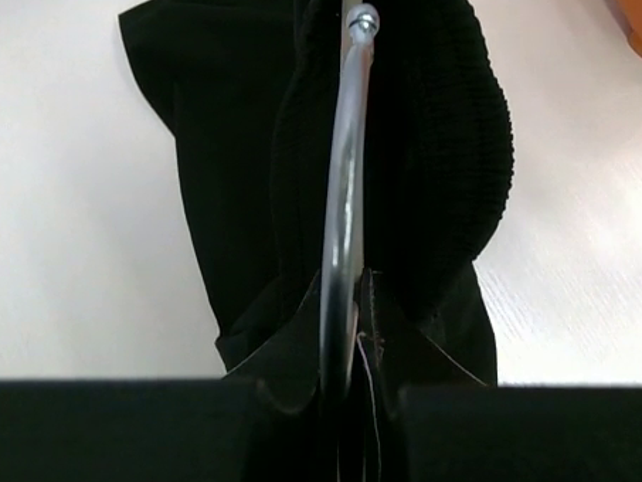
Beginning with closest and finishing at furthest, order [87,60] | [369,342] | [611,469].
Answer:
[611,469] < [369,342] < [87,60]

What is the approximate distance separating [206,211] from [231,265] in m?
0.043

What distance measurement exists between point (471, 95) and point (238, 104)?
0.851ft

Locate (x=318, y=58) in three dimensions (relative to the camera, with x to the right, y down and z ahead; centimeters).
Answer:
(-0.1, -6.0, 18.1)

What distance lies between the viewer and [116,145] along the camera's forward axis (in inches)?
16.34

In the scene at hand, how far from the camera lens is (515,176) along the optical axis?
1.289 feet

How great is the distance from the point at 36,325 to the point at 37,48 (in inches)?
8.22

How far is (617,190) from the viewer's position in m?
0.386

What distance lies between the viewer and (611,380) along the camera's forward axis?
368mm

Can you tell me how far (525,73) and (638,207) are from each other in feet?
0.427

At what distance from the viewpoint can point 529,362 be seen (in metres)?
0.374

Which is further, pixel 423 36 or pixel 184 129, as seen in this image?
pixel 184 129

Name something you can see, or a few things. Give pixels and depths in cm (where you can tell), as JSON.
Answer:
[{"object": "hanger", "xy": [345, 152]}, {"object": "shorts", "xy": [440, 124], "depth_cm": 18.2}]

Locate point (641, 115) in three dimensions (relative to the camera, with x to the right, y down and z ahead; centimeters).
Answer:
(24.2, -9.4, 39.3)

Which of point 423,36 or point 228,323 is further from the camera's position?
point 228,323

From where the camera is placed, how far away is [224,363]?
1.244 ft

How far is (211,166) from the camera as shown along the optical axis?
40.0 centimetres

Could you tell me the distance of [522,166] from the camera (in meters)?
0.394
